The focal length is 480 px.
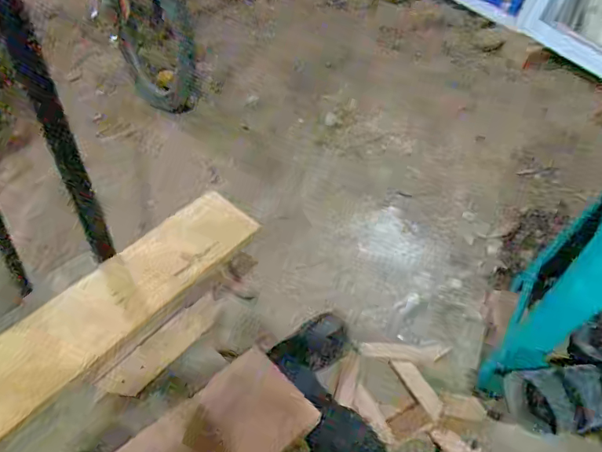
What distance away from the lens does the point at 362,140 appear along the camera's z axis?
1.575 metres

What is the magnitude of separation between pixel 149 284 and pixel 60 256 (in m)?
0.129

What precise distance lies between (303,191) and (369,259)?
11.39 inches

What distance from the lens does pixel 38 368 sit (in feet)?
1.866

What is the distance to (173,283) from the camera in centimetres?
63.4

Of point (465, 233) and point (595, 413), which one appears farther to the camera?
point (465, 233)

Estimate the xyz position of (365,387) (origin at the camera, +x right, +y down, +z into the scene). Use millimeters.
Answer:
(130, 330, 996)

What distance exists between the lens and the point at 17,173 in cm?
52.8

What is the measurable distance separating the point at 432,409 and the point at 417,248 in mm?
464

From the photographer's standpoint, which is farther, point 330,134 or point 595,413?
point 330,134

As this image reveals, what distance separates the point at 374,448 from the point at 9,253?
19.20 inches

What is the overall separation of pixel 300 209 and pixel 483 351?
58.6 centimetres

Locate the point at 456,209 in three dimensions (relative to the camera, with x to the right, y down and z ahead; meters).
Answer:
(0.448, -0.049, 1.422)

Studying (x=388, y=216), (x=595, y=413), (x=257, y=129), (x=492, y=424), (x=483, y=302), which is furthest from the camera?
(x=257, y=129)

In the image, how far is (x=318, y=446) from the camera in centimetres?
51.9

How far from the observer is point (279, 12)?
1362 millimetres

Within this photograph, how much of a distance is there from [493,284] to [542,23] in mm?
1217

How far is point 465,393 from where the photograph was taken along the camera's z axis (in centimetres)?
104.2

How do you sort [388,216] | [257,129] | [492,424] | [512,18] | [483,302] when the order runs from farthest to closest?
1. [512,18]
2. [257,129]
3. [388,216]
4. [483,302]
5. [492,424]

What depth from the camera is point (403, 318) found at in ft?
3.788

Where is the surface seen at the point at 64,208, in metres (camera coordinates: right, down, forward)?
(-0.312, -0.023, 0.611)

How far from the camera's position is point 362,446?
53.8 cm

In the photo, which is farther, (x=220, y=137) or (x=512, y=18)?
(x=512, y=18)
